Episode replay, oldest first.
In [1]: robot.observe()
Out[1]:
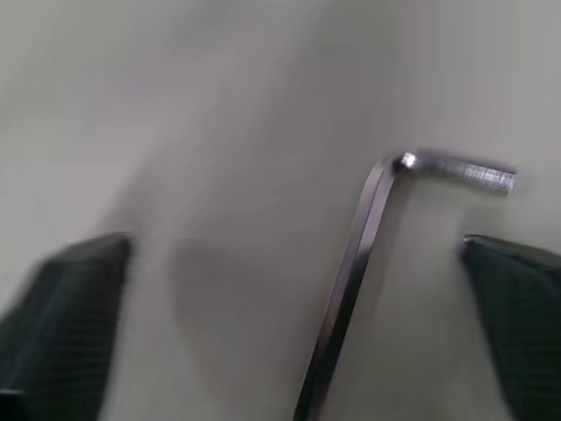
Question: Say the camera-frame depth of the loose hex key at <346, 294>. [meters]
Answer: 0.100 m.

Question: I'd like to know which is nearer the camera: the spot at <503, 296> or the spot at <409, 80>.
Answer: Looks like the spot at <503, 296>.

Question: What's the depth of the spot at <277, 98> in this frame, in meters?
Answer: Approximately 0.112 m.

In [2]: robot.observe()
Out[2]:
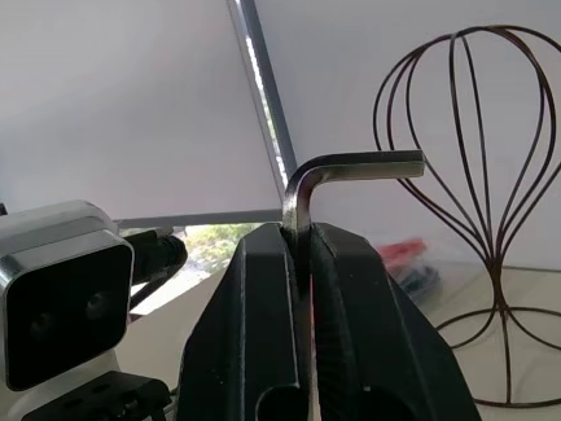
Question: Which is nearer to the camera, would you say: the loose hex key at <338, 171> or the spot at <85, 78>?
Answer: The nearer one is the loose hex key at <338, 171>.

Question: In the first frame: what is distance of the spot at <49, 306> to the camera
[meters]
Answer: I'd estimate 0.065 m.

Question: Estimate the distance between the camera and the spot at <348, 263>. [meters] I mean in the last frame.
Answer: 0.079 m, roughly.

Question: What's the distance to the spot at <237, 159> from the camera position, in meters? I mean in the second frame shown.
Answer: 0.958 m from the camera.

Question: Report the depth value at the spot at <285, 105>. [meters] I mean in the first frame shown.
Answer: Roughly 0.111 m from the viewpoint.

